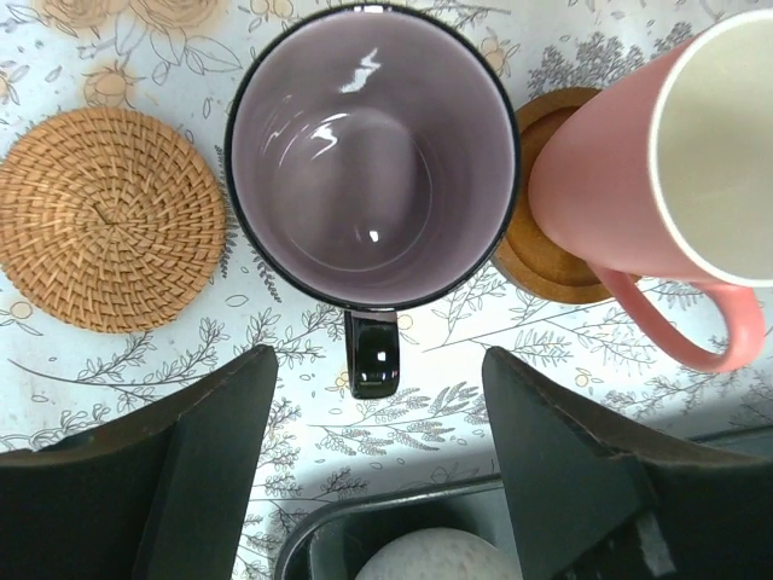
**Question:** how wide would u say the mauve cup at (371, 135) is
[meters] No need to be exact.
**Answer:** Approximately 0.09 meters.

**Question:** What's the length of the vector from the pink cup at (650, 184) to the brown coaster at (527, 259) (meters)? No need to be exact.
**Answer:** Approximately 0.10 meters.

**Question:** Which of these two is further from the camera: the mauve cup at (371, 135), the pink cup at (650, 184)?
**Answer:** The mauve cup.

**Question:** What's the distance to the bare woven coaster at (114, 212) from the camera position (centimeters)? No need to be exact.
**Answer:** Approximately 21 centimeters.

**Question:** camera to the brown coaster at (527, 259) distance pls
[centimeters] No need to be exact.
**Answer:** Approximately 24 centimeters.

